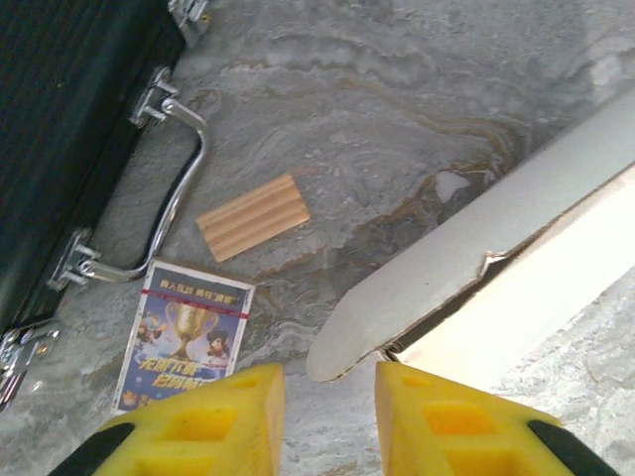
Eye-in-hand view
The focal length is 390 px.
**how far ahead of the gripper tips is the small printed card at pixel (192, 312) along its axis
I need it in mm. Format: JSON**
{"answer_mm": 108}

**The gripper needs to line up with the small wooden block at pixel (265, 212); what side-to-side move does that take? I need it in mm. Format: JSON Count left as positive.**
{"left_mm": 36}

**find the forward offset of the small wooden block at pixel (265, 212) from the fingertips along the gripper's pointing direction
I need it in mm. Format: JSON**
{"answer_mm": 139}

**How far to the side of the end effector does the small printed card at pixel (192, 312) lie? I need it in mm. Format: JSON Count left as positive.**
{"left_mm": 75}

